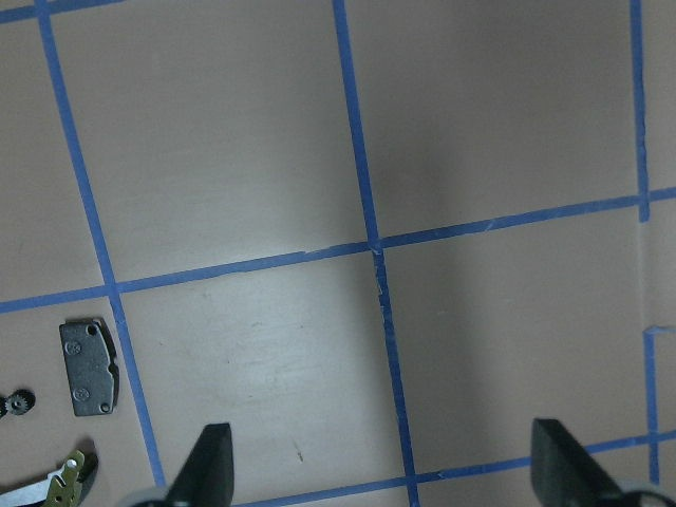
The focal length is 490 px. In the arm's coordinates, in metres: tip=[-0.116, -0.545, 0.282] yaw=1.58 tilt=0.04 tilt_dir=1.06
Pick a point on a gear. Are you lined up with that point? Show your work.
Gear: at (22, 400)
Where the gripper would land: (347, 277)
Offset right in the picture ≈ -0.301 m
Offset up in the picture ≈ -0.104 m
Picture right, in the arm's axes = (cos(yaw), sin(yaw)) = (cos(1.58), sin(1.58)) = (-0.009, 1.000)
Picture up, in the arm's axes = (-sin(yaw), cos(yaw)) = (-1.000, -0.009)
Move = offset right × picture right + offset up × picture up = -0.301 × (-0.009, 1.000) + (-0.104) × (-1.000, -0.009) = (0.107, -0.300) m
New position = tip + move = (-0.116, -0.545) + (0.107, -0.300) = (-0.009, -0.845) m
Length of the move = √(0.107² + (-0.300)²) = 0.319 m
Lined up (within 0.02 m)? 0.319 ≥ 0.02, so no
